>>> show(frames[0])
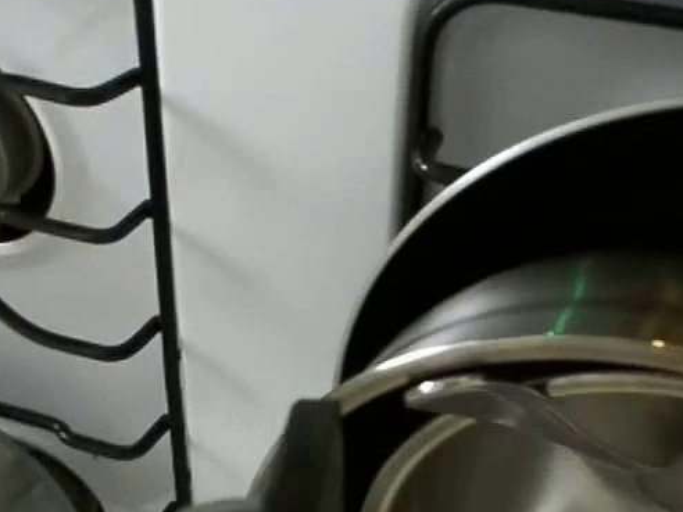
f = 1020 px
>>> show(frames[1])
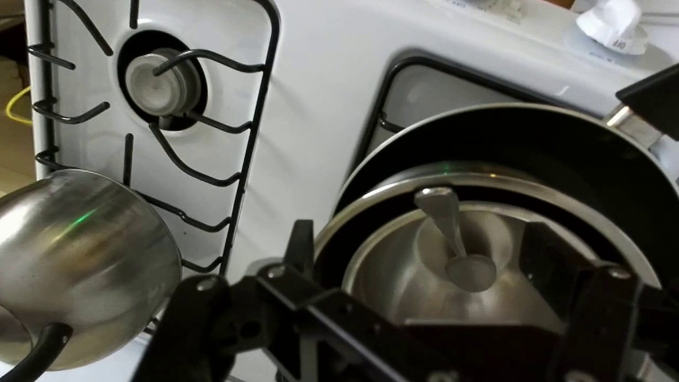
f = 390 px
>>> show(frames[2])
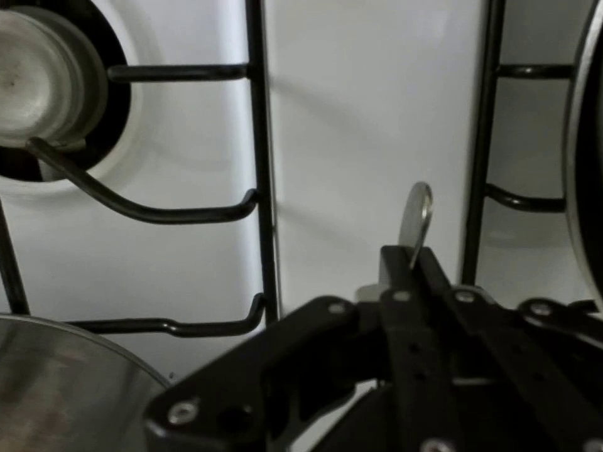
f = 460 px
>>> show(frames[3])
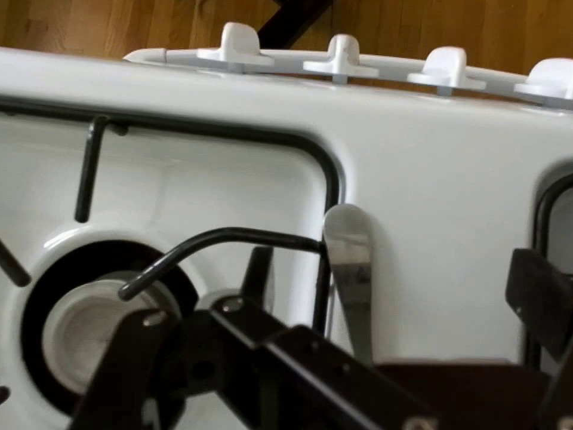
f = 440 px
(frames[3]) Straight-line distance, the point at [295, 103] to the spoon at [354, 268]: 9cm.
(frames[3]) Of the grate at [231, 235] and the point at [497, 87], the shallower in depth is the grate at [231, 235].
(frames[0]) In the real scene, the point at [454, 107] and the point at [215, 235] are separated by 12cm, point to point.
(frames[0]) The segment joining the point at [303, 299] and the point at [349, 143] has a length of 7cm.
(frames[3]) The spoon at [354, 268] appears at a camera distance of 21cm.
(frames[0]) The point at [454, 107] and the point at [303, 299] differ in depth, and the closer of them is the point at [454, 107].
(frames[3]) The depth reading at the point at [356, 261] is 21cm.
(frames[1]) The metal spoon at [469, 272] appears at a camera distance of 33cm.
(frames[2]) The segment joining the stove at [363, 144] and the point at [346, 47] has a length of 4cm.
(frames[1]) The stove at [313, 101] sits 35cm from the camera.
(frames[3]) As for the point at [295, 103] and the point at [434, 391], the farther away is the point at [295, 103].
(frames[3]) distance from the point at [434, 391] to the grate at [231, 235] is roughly 12cm
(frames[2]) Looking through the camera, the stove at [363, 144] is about 22cm away.
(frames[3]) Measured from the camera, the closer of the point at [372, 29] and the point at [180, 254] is the point at [180, 254].
